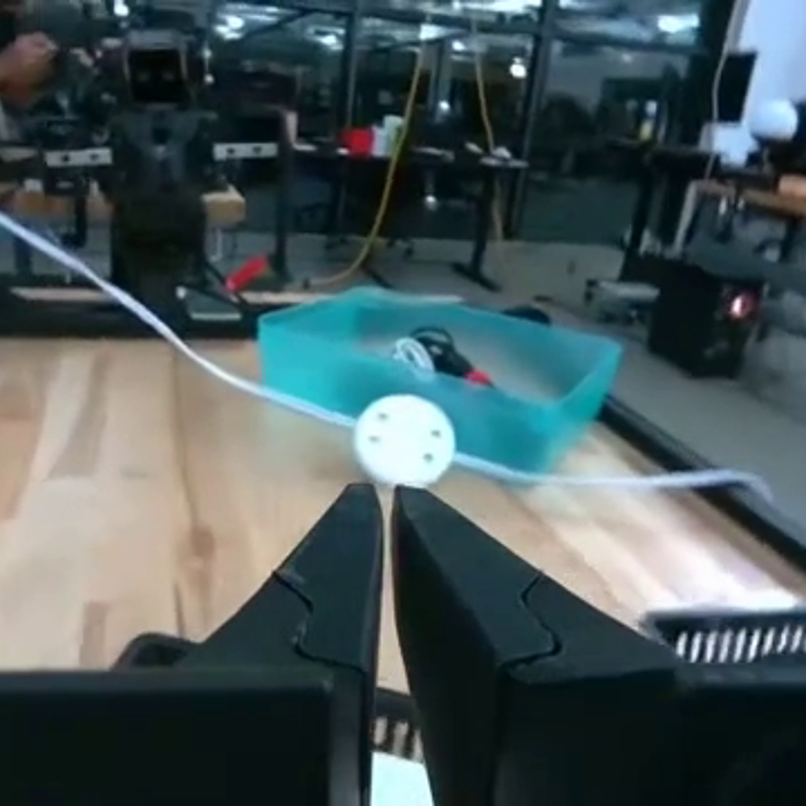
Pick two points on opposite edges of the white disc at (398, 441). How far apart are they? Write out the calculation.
Physical span ≈ 6.7 cm
Edge pixels: (354, 441), (453, 441)
Span in pixels = 453 − 354 = 99 px
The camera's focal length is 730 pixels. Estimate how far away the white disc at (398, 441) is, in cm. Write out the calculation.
Depth = focal length × physical span / span in pixels = 730 × 6.7 / 99 = 49.4 cm
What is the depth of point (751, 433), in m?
2.877
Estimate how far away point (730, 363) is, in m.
3.418
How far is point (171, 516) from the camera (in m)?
0.434
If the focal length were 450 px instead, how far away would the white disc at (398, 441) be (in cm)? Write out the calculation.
Depth = focal length × physical span / span in pixels = 450 × 6.7 / 99 = 30.5 cm
